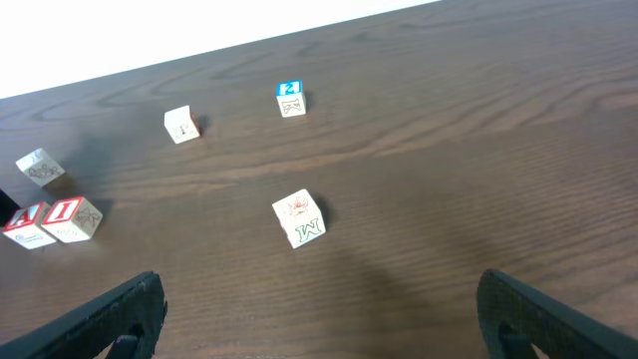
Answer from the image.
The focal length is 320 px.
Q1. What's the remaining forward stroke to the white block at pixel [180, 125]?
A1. 0.295 m.

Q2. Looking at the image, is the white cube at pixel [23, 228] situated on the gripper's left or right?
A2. Left.

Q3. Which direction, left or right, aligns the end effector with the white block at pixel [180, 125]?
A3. Left.

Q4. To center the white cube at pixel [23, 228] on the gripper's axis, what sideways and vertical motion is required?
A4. Left by 0.270 m, down by 0.093 m.

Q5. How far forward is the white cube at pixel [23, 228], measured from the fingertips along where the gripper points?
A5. 0.174 m.

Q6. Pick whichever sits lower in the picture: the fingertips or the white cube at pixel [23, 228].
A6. The fingertips.

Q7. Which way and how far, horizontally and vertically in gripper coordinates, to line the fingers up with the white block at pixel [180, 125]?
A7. Left by 0.160 m, down by 0.029 m.

